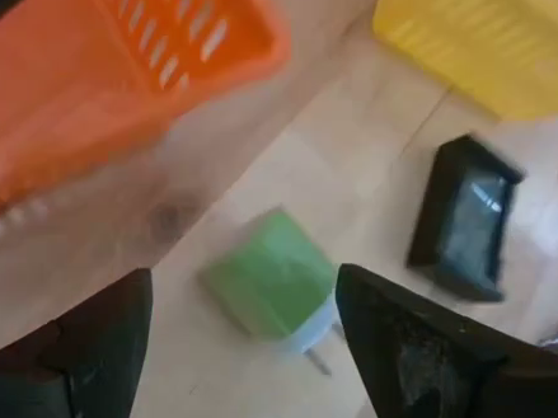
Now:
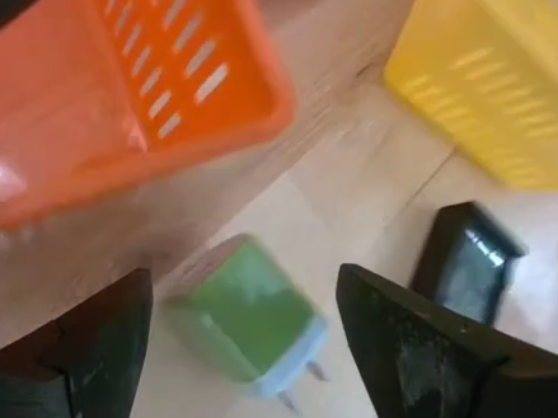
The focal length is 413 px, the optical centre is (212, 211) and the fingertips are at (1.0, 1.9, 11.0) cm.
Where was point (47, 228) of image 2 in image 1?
[79, 192]
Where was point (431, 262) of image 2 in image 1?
[436, 198]
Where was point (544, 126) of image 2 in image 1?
[529, 53]
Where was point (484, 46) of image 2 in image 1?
out of view
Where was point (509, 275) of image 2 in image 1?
[511, 200]
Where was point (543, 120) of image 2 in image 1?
[527, 47]
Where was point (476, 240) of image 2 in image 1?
[476, 172]
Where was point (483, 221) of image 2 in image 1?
[482, 152]
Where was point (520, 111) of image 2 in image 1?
[504, 42]
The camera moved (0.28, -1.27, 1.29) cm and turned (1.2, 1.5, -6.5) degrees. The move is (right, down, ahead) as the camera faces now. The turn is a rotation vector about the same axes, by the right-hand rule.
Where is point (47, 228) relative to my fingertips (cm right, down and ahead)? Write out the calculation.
Same point in image 1: (79, 192)
Lens distortion: small
Corrected for the turn = (79, 192) rotated by (-1.2, -1.5, 6.5) degrees = (70, 185)
Parallax in y = 185 - 228 = -43 px
Pixels from centre = 185 - 211 = -26 px
Depth = (focal length × move down - pixels from centre × move ahead) / parallax = (413 × (-1.27) - (-26) × 1.29) / (-43) = (-524.51 - (-33.54)) / (-43) = -490.97 / (-43) = 11.4 cm
Right of the camera = (x - centre x) × depth / focal length = (47 - 212) × 11.4 / 413 = -4.6 cm
Down from the camera = (y - centre y) × depth / focal length = (228 - 211) × 11.4 / 413 = 0.5 cm
From the fingertips = (right, down, depth) - fingertips = (-4.6, 0.5, 11.4) - (1.0, 1.9, 11.0) = (-5.6, -1.4, 0.4) cm
If I closed now, would that point be between the fingertips? no
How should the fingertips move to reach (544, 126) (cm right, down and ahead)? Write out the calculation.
Same point in image 1: (529, 53)
Lens distortion: small
Corrected for the turn = (529, 53) rotated by (-1.2, -1.5, 6.5) degrees = (525, 101)
Parallax in y = 101 - 126 = -25 px
Pixels from centre = 101 - 211 = -110 px
Depth = (focal length × move down - pixels from centre × move ahead) / parallax = (413 × (-1.27) - (-110) × 1.29) / (-25) = (-524.51 - (-141.9)) / (-25) = -382.61 / (-25) = 15.3 cm
Right of the camera ≈ 12.5 cm
Down from the camera ≈ -3.2 cm
From the fingertips = (right, down, depth) - fingertips = (12.5, -3.2, 15.3) - (1.0, 1.9, 11.0) = (11.5, -5.1, 4.3) cm
If I closed now, would that point be between the fingertips? no
